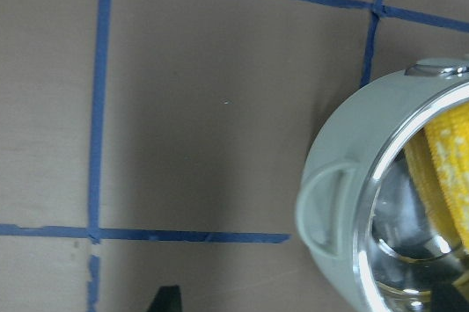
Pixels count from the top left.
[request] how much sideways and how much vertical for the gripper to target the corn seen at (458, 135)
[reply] right by 14 cm, up by 5 cm
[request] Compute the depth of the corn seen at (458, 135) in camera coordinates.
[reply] 34 cm
